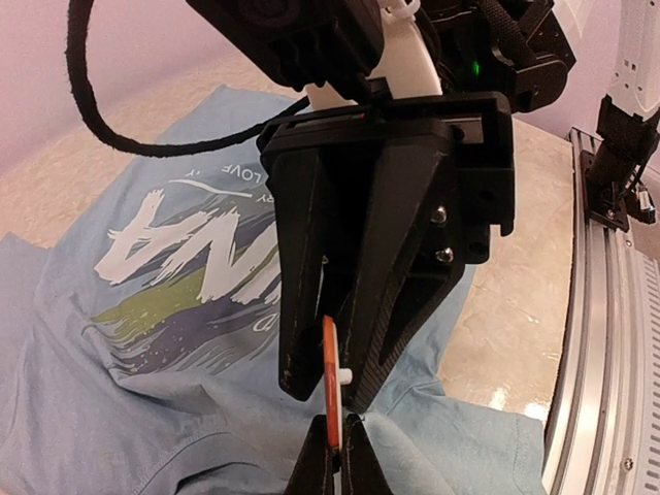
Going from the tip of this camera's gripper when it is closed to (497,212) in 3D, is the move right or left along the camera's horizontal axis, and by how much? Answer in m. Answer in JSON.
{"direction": "right", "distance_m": 0.059}

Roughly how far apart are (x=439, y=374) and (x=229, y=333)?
152mm

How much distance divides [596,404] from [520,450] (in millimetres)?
88

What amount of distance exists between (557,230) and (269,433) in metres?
0.359

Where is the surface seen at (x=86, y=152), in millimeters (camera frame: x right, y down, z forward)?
(-345, -135, 421)

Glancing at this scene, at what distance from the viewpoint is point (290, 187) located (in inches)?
4.75

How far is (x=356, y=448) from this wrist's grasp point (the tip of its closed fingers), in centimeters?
2.1

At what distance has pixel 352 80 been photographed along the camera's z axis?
0.098 metres

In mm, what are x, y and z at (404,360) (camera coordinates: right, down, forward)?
(50, 76, 236)

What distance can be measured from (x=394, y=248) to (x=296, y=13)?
0.064 metres

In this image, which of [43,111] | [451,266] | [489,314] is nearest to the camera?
[451,266]

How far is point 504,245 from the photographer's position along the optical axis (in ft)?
1.095

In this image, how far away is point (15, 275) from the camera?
261mm

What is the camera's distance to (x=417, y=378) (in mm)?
226

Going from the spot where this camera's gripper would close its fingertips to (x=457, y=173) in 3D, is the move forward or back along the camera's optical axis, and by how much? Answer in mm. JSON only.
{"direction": "forward", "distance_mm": 20}

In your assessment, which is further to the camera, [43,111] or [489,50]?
[43,111]

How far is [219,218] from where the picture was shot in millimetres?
334

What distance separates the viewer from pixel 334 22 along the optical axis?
7.4cm

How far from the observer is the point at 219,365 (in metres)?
0.231

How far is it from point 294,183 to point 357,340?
0.057 meters

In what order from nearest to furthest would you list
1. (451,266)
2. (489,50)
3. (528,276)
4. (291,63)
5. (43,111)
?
(291,63) < (451,266) < (489,50) < (528,276) < (43,111)

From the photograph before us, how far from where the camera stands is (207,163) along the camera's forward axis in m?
0.395

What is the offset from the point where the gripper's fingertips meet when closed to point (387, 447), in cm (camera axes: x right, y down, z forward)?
(3.2, 6.7, 9.8)

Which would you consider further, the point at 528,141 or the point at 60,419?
the point at 528,141

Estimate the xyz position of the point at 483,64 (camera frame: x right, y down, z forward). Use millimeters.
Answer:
(80, -97, 164)

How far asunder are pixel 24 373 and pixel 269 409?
7.86 inches

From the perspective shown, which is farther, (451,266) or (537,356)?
(537,356)
